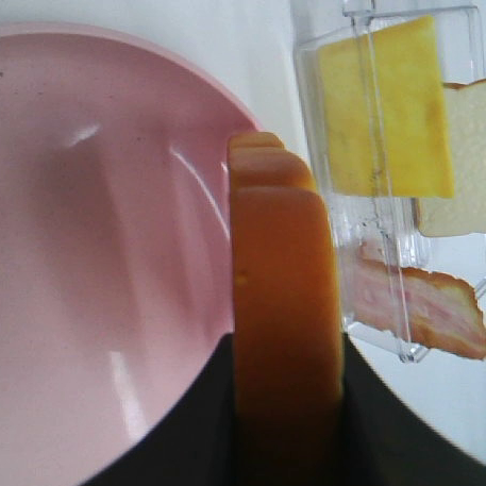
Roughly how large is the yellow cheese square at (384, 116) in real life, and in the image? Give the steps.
Actual size ≈ 7.9 cm
Endpoints: (375, 31), (394, 195)
Size in the image = √((394 − 375)² + (195 − 31)²) = 165 px
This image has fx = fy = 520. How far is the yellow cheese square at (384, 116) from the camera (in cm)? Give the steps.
Depth = focal length × actual size / size in the image = 520 × 7.9 / 165 = 24.9 cm
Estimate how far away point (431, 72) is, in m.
0.234
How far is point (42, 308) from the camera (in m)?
0.188
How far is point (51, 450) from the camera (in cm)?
19.3
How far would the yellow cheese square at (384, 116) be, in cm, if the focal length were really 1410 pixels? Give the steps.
Depth = focal length × actual size / size in the image = 1410 × 7.9 / 165 = 67.5 cm
